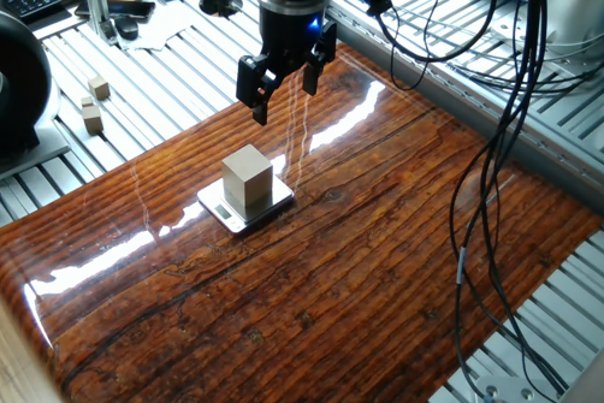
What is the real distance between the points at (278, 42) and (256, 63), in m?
0.033
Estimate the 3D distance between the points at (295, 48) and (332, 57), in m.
0.080
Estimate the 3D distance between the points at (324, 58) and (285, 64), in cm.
8.8
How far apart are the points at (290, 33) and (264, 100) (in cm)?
9.5
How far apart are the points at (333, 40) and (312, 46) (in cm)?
3.8
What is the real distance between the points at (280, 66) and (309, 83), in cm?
9.7
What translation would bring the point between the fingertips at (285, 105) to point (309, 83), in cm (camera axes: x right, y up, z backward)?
3.3, 3.1, -0.7
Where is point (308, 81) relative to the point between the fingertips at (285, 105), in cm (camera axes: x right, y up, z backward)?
3.1, 3.4, -0.7
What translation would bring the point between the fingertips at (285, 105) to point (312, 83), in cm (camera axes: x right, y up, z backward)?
3.5, 3.0, -0.3
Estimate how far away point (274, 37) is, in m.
0.625
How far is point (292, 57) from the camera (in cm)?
65.6
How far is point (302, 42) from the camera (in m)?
0.626
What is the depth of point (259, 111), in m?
0.699
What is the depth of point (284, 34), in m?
0.617
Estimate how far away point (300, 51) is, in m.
0.671
